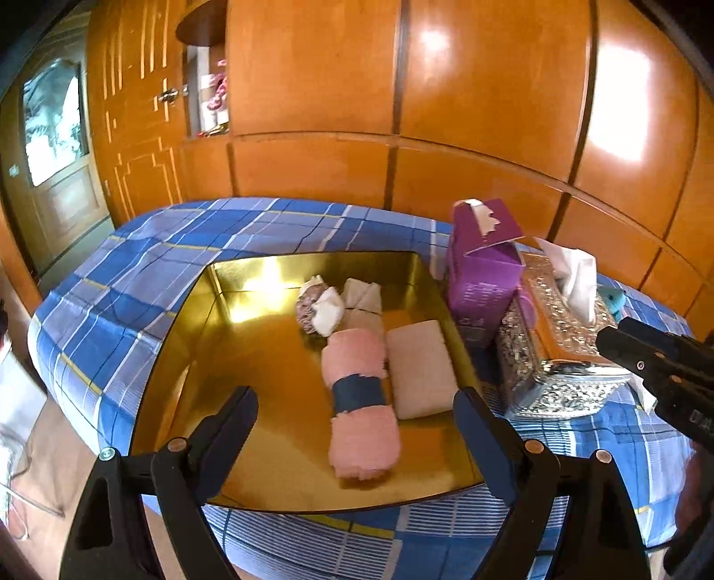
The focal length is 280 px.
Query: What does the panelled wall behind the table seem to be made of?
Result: It seems to be made of varnished wood.
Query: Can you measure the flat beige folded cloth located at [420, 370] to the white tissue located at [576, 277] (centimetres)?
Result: 18.0 centimetres
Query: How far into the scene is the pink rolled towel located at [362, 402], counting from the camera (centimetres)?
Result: 20.3 centimetres
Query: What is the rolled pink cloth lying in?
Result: a shiny gold tray
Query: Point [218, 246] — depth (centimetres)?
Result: 43.6 centimetres
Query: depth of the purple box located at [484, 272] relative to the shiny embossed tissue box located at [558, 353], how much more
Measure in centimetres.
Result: 5.5 centimetres
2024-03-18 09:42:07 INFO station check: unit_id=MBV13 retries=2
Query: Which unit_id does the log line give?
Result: MBV13
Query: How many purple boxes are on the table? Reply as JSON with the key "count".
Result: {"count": 1}
